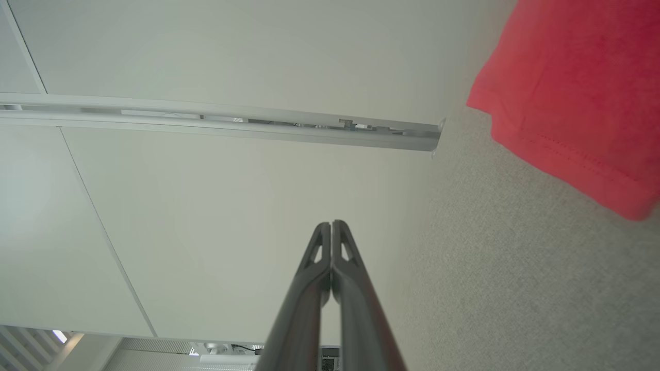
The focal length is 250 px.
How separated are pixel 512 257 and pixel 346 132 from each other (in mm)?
519

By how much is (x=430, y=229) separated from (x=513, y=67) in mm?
246

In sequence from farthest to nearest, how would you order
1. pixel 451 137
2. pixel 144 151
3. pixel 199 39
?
pixel 144 151, pixel 199 39, pixel 451 137

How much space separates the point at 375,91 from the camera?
62.3 centimetres

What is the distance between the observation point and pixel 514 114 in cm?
14.4

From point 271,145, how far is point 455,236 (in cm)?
50.4

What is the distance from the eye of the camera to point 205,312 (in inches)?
41.59

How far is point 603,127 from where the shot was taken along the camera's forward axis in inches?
4.08

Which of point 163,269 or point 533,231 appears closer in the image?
point 533,231

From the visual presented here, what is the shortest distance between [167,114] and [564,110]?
2.377 feet

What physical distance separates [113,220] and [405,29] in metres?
0.983

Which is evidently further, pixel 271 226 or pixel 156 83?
pixel 271 226

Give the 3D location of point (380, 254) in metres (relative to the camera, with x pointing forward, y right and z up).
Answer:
(0.890, 0.178, -0.169)

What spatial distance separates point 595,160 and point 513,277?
12.0 centimetres

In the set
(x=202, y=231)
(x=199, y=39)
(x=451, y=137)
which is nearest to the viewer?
(x=451, y=137)

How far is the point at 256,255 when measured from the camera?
863 mm

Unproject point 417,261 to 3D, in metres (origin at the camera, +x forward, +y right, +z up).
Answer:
(0.399, 0.139, -0.087)

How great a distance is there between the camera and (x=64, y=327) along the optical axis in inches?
41.23

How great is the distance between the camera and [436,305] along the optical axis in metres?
0.323

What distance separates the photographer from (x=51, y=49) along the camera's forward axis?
1.768ft

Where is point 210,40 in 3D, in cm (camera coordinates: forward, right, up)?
(56.4, -26.9, 37.5)

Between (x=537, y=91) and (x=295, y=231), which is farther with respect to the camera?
(x=295, y=231)

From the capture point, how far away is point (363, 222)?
32.30 inches
